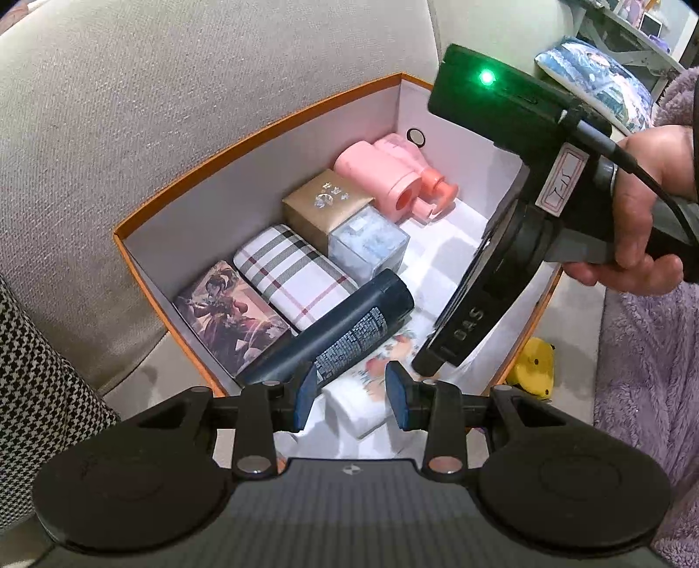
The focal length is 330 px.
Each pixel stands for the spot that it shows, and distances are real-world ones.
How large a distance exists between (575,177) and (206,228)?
22.5cm

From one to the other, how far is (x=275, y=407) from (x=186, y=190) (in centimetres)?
15.9

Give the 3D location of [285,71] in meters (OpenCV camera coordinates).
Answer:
(-0.050, -0.173, 0.213)

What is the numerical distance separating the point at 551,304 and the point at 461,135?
0.182 m

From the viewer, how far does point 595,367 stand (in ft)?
0.781

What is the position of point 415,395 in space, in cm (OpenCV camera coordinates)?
(2.2, 3.4, 10.0)

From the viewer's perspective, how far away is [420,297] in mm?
266

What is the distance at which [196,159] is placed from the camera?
0.202 meters

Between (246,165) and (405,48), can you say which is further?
(405,48)

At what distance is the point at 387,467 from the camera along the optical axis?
0.198 feet

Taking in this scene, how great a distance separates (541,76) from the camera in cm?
48.9

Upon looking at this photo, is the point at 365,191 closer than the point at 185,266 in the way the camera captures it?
No

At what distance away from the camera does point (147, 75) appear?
147 millimetres

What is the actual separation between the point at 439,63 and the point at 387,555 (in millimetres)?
436

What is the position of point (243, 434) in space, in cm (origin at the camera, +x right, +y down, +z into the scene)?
(-2.5, 3.5, 7.0)

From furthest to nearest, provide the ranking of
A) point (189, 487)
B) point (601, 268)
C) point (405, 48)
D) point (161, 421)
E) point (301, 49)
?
point (405, 48) > point (301, 49) > point (601, 268) > point (161, 421) > point (189, 487)

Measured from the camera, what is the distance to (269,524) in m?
0.044

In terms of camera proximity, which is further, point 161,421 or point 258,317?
point 258,317

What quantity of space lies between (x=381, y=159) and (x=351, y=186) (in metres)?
0.041

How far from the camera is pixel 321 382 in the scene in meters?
0.203

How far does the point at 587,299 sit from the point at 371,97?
29.1cm

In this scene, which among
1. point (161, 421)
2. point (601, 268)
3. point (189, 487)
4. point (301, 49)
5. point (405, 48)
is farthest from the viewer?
point (405, 48)

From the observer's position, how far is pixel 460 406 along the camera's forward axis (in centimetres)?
8.3
